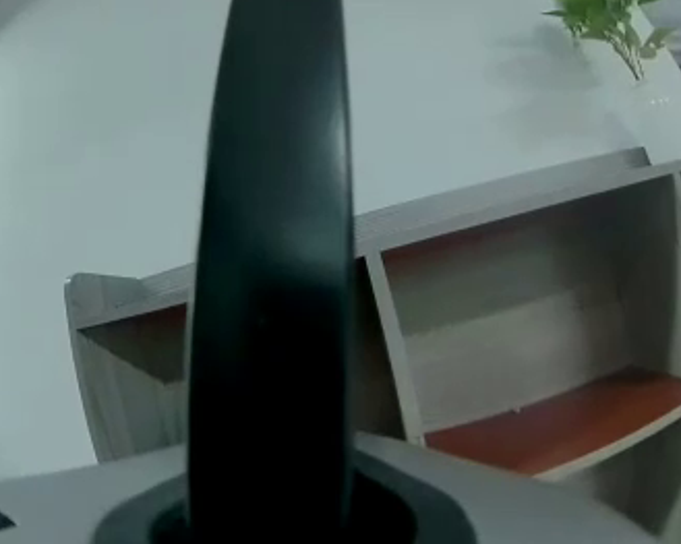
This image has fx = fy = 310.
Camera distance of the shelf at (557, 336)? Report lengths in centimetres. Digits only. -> 34.6
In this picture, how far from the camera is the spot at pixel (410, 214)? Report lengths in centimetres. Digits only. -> 36.1
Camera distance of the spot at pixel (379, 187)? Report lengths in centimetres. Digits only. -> 37.1
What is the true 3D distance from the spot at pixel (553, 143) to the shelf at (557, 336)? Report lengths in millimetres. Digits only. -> 240
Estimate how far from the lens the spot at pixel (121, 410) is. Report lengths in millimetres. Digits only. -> 282
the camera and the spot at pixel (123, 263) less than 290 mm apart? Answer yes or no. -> no
